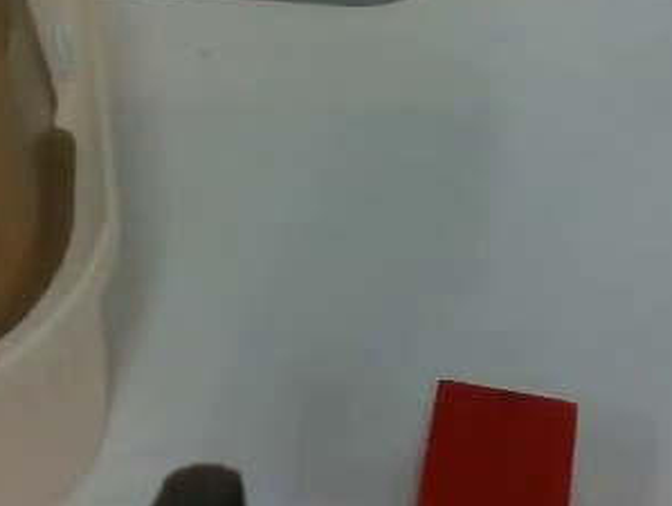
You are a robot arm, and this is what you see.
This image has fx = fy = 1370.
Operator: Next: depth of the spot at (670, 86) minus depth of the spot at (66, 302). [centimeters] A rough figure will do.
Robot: 23cm
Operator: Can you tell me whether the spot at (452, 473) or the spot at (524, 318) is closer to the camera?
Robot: the spot at (452, 473)
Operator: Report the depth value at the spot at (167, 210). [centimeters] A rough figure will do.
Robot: 60cm
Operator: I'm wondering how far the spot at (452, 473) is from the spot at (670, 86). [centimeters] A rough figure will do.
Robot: 26cm
